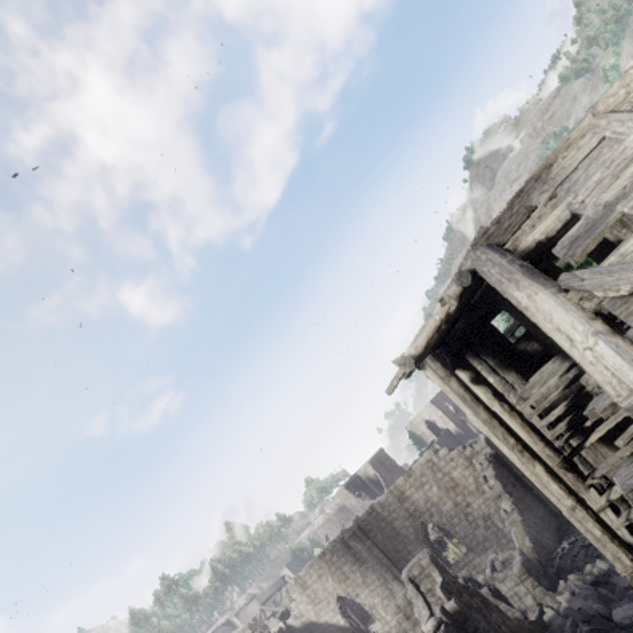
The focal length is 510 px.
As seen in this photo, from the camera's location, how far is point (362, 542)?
1216 inches

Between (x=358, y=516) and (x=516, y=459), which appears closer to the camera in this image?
(x=516, y=459)

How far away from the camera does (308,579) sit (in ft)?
108

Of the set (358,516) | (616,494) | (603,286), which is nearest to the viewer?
(603,286)

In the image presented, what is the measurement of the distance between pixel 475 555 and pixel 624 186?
27133 millimetres

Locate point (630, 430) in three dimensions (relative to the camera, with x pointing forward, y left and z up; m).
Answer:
(11.15, -6.73, -2.52)

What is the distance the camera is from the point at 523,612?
1847cm

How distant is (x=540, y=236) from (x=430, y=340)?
5.25 metres

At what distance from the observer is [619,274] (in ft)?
19.2

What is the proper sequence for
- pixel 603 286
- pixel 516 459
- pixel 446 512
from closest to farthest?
pixel 603 286, pixel 516 459, pixel 446 512

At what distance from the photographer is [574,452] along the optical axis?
11585 millimetres

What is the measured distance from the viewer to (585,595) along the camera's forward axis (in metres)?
16.7

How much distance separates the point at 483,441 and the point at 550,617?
12.0 metres

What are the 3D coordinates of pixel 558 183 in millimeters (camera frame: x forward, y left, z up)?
(8609, -3745, 1976)

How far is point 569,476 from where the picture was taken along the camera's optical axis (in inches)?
438

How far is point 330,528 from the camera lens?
68.4 metres

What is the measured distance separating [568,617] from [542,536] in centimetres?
756

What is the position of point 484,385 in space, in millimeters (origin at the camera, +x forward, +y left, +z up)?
(11835, -3828, -1657)

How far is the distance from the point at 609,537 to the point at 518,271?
5107mm

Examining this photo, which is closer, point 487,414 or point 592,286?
point 592,286

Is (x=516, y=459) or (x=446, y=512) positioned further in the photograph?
(x=446, y=512)

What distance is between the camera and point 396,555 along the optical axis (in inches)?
1205

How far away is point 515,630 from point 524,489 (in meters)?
12.9
